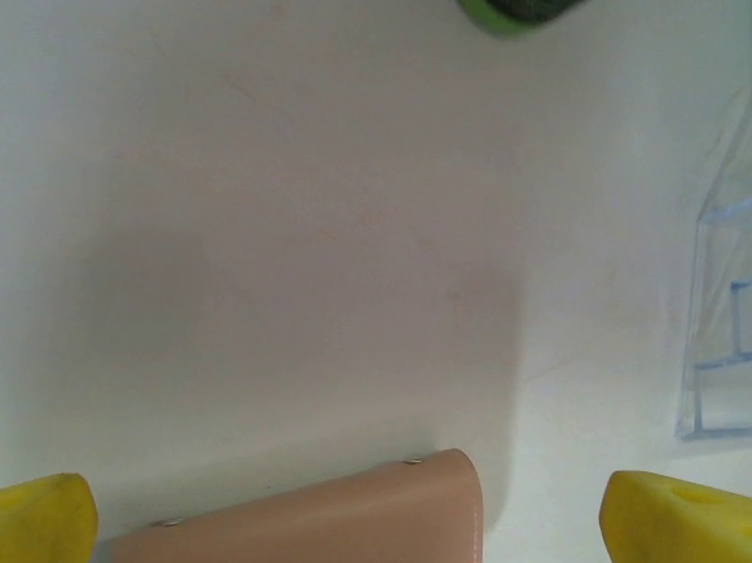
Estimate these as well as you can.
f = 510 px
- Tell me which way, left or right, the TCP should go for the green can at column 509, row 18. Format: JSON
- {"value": "right"}
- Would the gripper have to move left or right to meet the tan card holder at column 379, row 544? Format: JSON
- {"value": "right"}
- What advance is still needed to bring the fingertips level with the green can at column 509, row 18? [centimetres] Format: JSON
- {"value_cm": 11.3}
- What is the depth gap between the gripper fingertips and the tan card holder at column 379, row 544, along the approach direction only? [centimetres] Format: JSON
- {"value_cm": 4.1}
